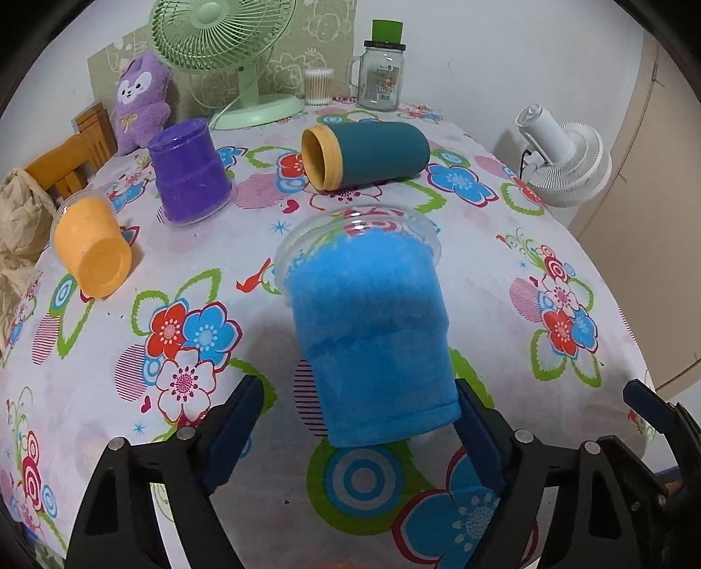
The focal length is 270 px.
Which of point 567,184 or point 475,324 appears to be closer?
point 475,324

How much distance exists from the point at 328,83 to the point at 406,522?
0.60 m

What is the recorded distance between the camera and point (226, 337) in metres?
0.14

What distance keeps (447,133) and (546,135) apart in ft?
1.10

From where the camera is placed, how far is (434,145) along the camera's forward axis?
31.0 cm

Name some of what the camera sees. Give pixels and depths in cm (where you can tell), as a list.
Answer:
- green fan (228, 57)
- flowered tablecloth (526, 272): 18.5 cm
- upside-down purple cup (189, 175): 16.3 cm

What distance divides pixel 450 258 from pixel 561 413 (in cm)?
13.5

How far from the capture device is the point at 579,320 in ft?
0.53

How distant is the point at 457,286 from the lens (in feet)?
0.56

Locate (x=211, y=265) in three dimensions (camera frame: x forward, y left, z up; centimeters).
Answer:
(17.2, 10.1, 2.8)

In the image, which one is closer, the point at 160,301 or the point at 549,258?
the point at 160,301

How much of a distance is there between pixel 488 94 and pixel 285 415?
2.645ft

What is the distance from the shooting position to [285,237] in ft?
0.62

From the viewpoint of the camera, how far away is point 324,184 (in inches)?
7.97

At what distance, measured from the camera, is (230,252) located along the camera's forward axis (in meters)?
0.18

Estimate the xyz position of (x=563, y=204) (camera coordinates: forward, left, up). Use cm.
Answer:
(49.3, -53.6, 25.8)

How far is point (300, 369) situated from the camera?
0.444 ft

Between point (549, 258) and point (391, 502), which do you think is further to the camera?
point (549, 258)
